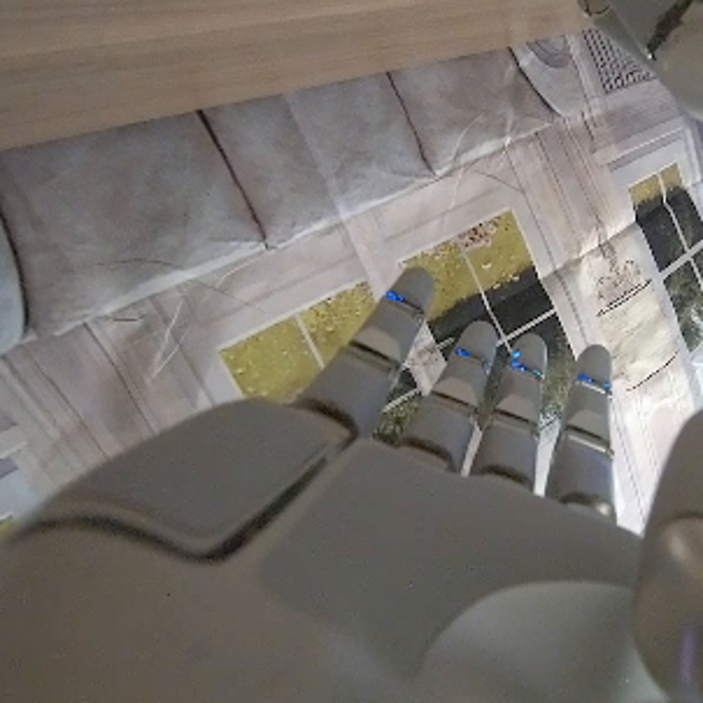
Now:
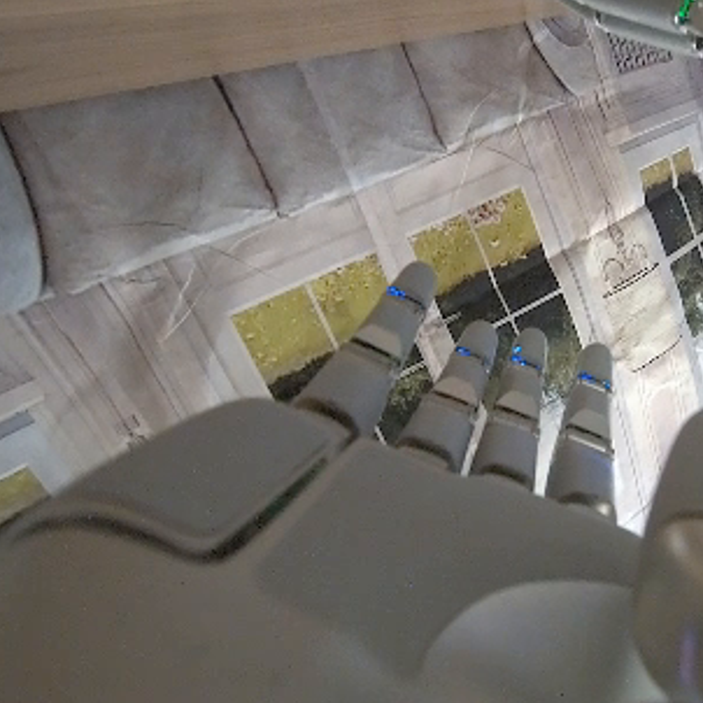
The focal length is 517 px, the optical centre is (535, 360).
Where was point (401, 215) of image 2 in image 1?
[391, 242]
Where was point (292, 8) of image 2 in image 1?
[274, 40]
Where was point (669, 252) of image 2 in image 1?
[661, 267]
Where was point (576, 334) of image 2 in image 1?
[571, 353]
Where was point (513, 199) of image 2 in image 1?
[503, 221]
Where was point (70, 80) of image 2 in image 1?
[50, 120]
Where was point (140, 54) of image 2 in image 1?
[121, 92]
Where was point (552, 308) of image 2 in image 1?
[546, 329]
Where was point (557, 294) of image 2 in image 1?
[550, 315]
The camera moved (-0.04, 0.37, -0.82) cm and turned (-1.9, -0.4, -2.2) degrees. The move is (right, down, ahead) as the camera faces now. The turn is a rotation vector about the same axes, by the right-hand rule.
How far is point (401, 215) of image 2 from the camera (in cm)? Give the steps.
In image 1: (391, 242)
Lens distortion: small, but non-square pixels can throw off triangulation
Estimated depth ≈ 56.8 cm
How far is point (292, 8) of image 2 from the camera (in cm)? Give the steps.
In image 1: (274, 40)
Lens distortion: small, but non-square pixels can throw off triangulation
Estimated depth ≈ 37.1 cm
